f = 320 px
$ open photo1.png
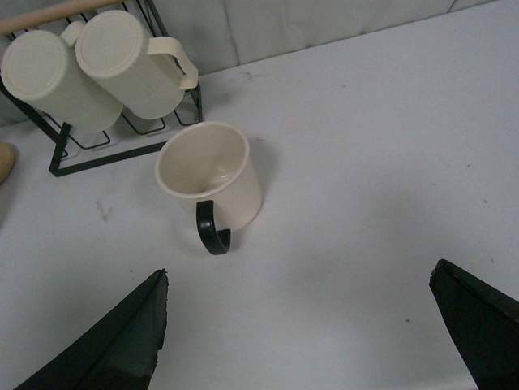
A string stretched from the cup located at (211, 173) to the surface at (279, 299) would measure 7 inches.
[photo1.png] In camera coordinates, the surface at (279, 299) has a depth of 12 inches.
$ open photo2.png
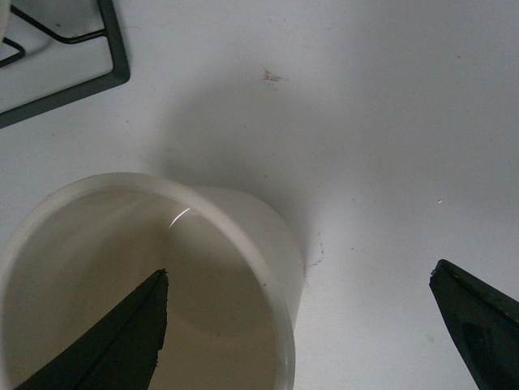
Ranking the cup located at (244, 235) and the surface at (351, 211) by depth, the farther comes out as the surface at (351, 211).
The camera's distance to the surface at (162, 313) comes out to 4 inches.
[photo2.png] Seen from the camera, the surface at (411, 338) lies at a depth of 6 inches.
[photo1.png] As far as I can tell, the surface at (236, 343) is 12 inches from the camera.
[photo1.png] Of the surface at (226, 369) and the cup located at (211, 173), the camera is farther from the cup located at (211, 173).
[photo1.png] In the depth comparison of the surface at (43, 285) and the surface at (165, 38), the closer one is the surface at (165, 38).
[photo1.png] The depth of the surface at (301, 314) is 12 inches.
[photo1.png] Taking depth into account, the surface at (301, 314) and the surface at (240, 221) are 4 inches apart.
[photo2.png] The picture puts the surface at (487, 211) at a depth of 6 inches.
